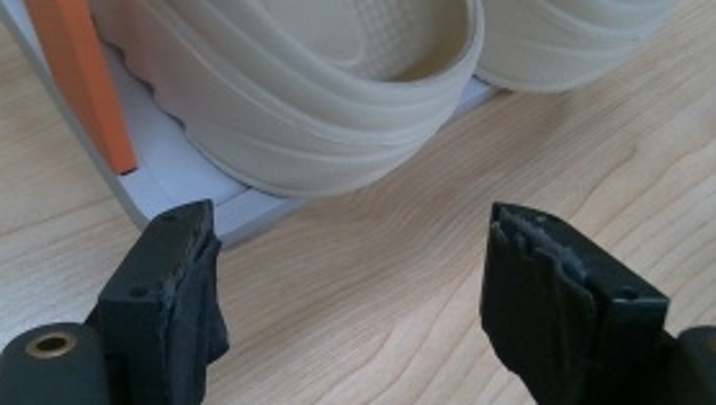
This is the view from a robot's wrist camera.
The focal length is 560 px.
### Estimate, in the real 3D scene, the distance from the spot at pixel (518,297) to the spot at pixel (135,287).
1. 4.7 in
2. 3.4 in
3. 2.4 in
3.

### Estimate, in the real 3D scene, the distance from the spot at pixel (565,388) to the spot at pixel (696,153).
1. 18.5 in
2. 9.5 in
2.

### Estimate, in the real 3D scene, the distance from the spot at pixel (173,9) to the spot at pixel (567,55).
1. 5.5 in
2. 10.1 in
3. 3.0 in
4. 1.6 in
1.

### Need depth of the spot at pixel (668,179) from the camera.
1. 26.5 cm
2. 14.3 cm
1.

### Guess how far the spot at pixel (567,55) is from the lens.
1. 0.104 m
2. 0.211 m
2.

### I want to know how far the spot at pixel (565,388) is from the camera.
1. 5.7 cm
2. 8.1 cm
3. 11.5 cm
2.

